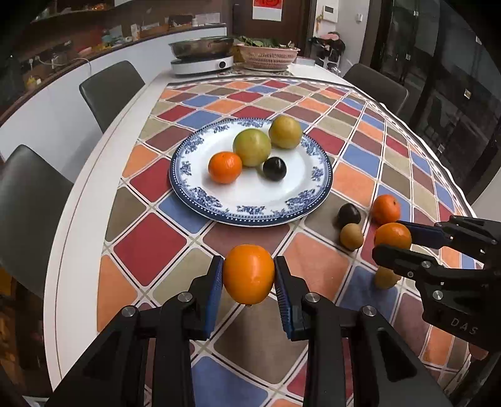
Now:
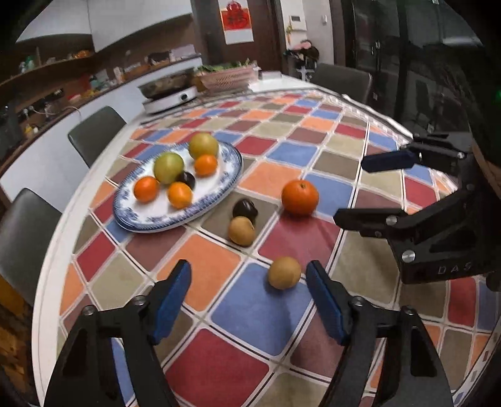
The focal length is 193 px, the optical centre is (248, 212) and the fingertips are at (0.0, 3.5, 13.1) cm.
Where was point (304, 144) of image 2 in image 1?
[368, 152]
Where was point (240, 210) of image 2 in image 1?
[350, 216]
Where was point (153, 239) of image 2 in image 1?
[256, 234]
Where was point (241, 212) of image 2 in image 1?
[352, 218]
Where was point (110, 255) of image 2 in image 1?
[180, 250]
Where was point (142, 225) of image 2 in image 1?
[235, 216]
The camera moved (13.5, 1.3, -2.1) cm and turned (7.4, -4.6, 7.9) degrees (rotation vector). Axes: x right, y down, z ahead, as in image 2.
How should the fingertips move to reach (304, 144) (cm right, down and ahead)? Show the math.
Same point in image 1: (368, 152)
Lens distortion: too large to triangulate
Estimated depth ≈ 31.4 cm
Right of the camera ≈ 9.9 cm
Down from the camera ≈ -12.0 cm
From the fingertips = (right, down, depth) − fingertips = (9.9, -12.0, 31.4) − (0.0, 3.5, 13.1) = (9.9, -15.5, 18.3) cm
Would the fingertips close on that exact spot? no
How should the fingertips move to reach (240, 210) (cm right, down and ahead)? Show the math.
Same point in image 1: (350, 216)
Lens distortion: too large to triangulate
Estimated depth ≈ 19.8 cm
Right of the camera = (x − centre x) × depth / focal length = (240 − 248) × 19.8 / 193 = -0.8 cm
Down from the camera = (y − centre y) × depth / focal length = (210 − 212) × 19.8 / 193 = -0.2 cm
From the fingertips = (right, down, depth) − fingertips = (-0.8, -0.2, 19.8) − (0.0, 3.5, 13.1) = (-0.8, -3.7, 6.7) cm
Would the fingertips close on that exact spot? no
